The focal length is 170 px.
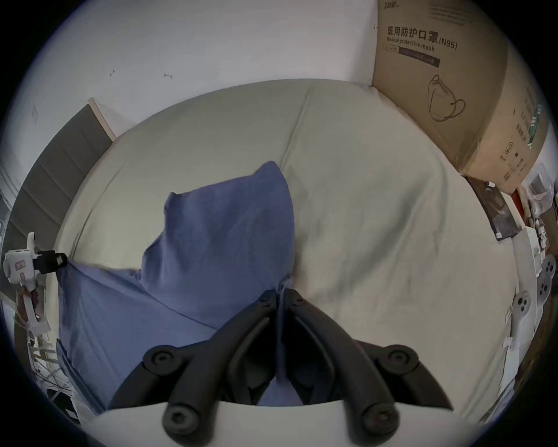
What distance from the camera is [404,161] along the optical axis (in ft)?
0.702

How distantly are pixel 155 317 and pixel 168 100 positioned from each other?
3.061 ft

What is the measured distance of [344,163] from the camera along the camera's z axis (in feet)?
0.700

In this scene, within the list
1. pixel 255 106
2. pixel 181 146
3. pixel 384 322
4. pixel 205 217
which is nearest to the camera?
pixel 384 322

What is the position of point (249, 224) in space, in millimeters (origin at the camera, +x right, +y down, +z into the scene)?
(-30, 1, 167)

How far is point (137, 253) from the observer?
0.172m

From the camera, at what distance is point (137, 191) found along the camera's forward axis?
24.2 centimetres

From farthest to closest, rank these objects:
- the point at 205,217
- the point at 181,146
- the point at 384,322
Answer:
1. the point at 181,146
2. the point at 205,217
3. the point at 384,322

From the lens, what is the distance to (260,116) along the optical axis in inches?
12.30

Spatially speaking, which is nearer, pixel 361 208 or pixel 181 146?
pixel 361 208

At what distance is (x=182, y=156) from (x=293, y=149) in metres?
0.211

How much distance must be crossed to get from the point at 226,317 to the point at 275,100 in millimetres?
478

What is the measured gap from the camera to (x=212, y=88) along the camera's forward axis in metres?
0.543

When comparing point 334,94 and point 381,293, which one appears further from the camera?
point 334,94

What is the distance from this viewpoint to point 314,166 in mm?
214

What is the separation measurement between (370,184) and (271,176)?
5.10 inches

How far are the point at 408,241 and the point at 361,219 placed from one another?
0.064m

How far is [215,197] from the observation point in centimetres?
18.8

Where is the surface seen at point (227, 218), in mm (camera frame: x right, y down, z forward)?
(-56, -6, 174)

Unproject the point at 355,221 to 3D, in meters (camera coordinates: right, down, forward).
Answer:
(0.084, -0.003, 0.168)

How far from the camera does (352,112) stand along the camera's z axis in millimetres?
306

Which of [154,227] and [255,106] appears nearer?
[154,227]

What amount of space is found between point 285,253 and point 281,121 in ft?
0.882
